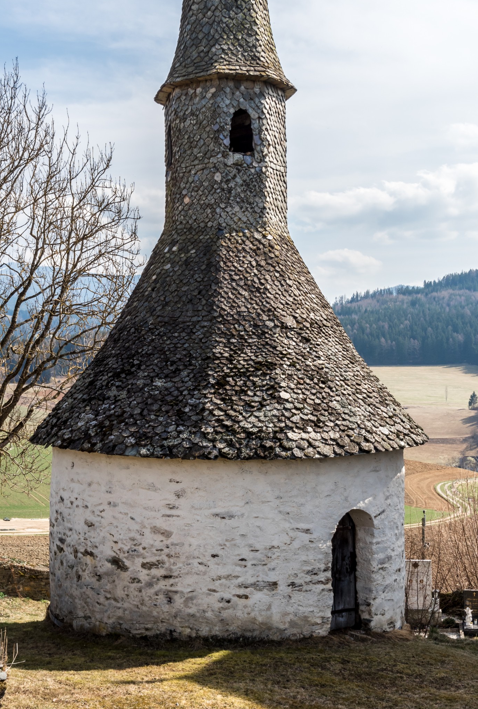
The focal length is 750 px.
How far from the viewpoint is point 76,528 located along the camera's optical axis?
12.2 meters

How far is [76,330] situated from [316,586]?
8.79 m

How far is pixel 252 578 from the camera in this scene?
36.8 feet

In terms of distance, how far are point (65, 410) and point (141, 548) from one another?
2.51 m

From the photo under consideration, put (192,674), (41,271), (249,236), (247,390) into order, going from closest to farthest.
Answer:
(192,674), (247,390), (249,236), (41,271)

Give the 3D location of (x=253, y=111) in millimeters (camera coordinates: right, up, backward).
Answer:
(264, 4522, -13657)

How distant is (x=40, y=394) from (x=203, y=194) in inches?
281

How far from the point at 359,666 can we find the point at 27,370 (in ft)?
32.1

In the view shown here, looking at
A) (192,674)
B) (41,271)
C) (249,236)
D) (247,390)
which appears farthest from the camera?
(41,271)

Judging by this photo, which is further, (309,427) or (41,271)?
(41,271)

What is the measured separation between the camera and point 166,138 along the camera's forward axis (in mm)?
14797

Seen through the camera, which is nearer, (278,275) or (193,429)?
(193,429)

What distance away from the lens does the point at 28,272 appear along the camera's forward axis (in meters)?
16.5

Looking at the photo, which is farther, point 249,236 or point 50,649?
point 249,236

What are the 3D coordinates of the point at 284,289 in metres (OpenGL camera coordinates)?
(0.76, 1.16, -13.07)

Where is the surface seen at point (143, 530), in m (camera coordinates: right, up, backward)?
(-1.42, -2.53, -11.33)

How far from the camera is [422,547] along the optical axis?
28.6 m

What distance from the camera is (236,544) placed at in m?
11.2

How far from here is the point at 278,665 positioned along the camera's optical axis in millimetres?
10243

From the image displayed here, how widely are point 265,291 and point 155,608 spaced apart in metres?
5.20

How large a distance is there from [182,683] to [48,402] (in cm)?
969

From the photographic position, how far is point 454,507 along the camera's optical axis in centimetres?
5209

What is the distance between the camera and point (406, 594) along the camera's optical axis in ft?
56.0
